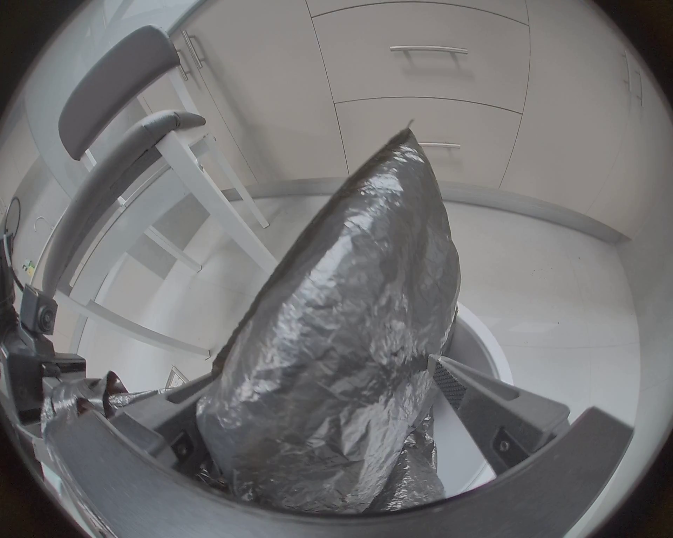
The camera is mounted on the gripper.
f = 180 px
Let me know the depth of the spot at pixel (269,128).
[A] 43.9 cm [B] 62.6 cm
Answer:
[A]
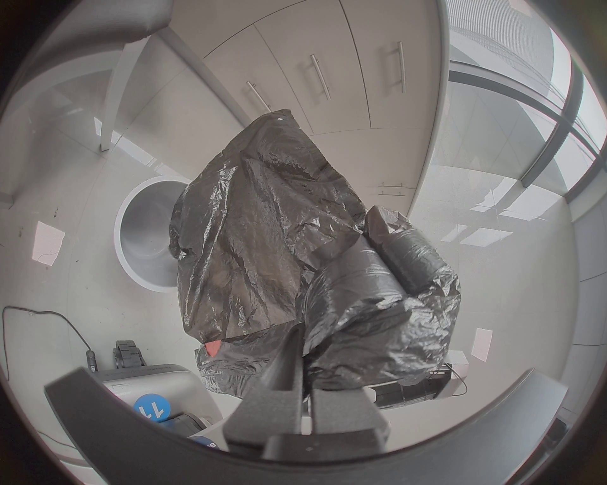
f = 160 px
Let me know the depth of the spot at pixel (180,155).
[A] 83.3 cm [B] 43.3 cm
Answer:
[B]
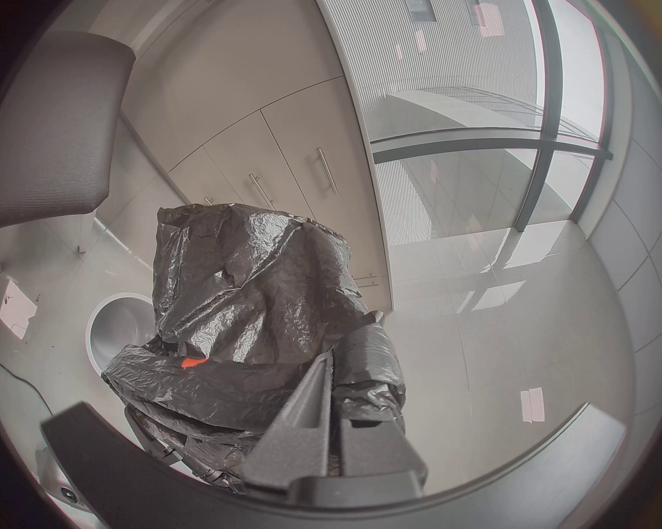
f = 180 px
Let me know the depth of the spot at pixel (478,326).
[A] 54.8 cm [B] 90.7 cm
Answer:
[B]
